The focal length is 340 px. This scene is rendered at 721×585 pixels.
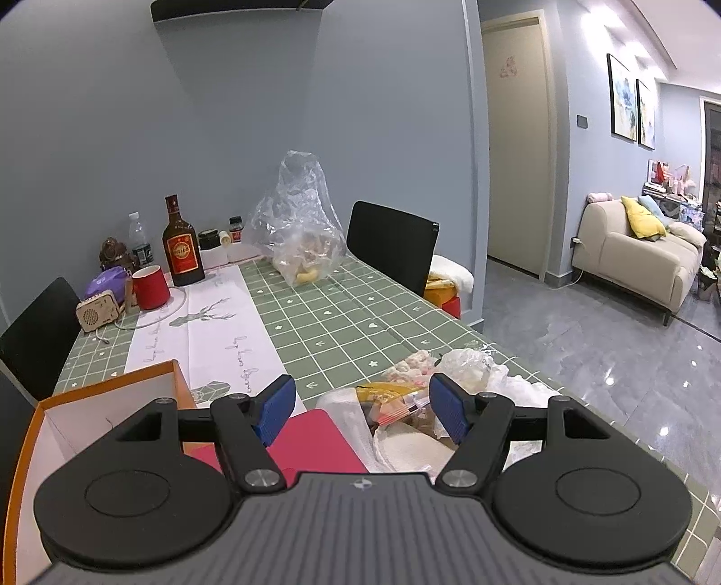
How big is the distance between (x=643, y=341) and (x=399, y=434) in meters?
2.101

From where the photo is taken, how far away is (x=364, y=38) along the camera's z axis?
93.6 centimetres

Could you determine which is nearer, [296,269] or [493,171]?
[296,269]

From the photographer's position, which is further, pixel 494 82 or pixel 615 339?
pixel 494 82

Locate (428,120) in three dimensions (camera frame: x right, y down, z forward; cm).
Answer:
(26.0, -72.2, 119.1)

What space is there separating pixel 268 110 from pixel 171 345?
0.769m

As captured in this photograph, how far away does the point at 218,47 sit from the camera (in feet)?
2.429

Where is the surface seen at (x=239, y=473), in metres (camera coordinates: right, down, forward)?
(-0.026, 0.037, 0.061)

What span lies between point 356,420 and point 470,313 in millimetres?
1522

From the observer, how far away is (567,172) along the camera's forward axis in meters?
1.909

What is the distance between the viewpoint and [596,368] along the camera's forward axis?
4.658 feet

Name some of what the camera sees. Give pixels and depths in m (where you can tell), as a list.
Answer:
- red mug [150,287]: 0.678 m
- red box [311,437]: 0.227 m
- clear plastic bag [300,234]
- bottle [181,248]: 0.785 m

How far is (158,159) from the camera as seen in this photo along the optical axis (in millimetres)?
800

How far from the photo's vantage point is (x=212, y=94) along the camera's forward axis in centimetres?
80.1

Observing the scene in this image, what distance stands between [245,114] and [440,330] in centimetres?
86.1

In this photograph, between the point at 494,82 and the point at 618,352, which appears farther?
the point at 494,82

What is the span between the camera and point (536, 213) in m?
2.277

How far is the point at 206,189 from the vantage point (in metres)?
0.911
